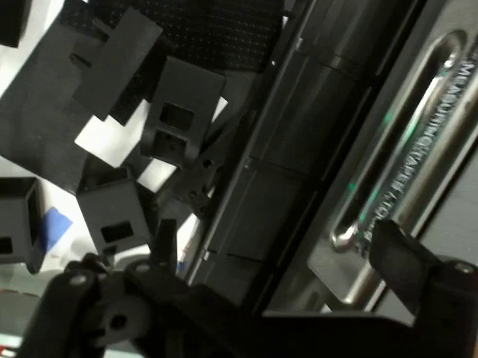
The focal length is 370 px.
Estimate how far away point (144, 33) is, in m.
0.251
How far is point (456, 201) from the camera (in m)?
0.192
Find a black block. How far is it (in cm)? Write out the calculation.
Pixel: (190, 85)
Endpoints: (164, 160), (197, 66)
Apparent size = √((197 - 164)² + (160 - 66)²) = 100 px
True size ≈ 7.5 cm
Distance from the camera = focal length × true size / apparent size = 370 × 7.5 / 100 = 27.8 cm
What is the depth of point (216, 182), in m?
0.326
